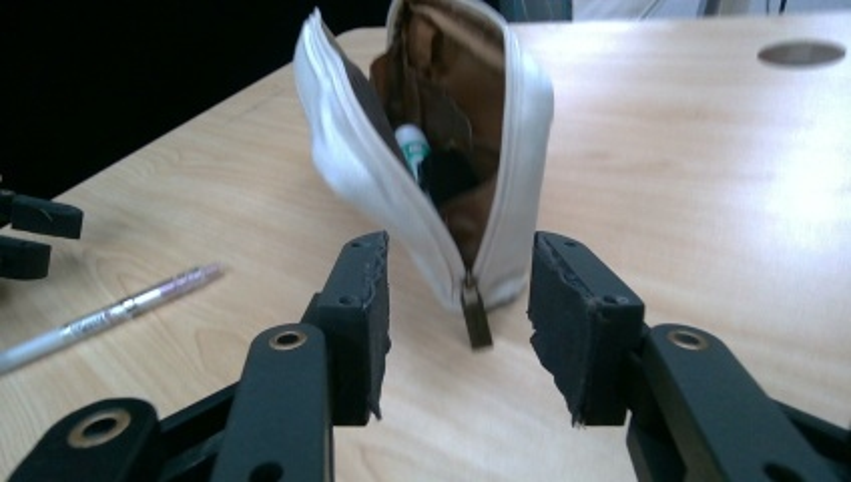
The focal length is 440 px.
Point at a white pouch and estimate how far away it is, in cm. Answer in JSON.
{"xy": [456, 83], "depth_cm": 23.7}
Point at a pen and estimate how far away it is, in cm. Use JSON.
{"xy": [193, 278], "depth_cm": 26.7}
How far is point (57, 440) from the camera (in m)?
0.051
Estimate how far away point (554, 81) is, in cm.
37.4
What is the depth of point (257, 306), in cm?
24.5
